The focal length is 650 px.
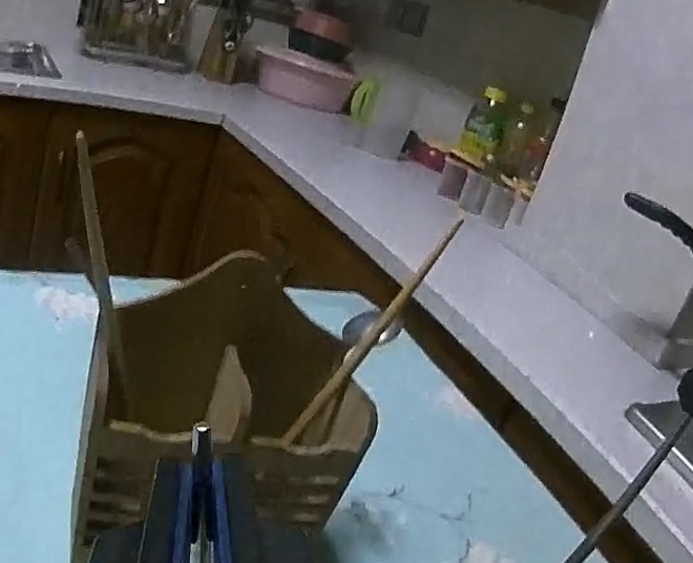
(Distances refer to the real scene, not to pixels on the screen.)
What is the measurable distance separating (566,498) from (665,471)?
111 mm

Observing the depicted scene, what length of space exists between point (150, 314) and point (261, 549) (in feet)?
0.850

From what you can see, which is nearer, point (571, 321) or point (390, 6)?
point (571, 321)

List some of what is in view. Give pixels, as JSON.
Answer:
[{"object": "wooden utensil holder", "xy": [225, 429]}]

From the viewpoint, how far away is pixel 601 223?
0.956 meters

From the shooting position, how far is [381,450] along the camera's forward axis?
1.785 feet

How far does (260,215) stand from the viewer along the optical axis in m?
1.184

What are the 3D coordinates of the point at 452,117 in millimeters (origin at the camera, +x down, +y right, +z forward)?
(-401, 272, 1563)

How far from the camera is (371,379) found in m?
0.646

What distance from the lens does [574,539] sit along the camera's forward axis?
1.732 ft

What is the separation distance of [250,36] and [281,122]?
0.475 m

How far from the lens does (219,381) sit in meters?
0.349

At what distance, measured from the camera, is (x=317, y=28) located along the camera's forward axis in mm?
1699

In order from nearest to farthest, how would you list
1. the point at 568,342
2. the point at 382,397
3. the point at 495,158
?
the point at 382,397 → the point at 568,342 → the point at 495,158

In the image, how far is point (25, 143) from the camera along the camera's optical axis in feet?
3.779

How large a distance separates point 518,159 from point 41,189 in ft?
3.266

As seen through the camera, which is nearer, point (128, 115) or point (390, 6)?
point (128, 115)

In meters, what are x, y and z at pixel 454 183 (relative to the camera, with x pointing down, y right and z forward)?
(-0.191, 0.216, 1.260)
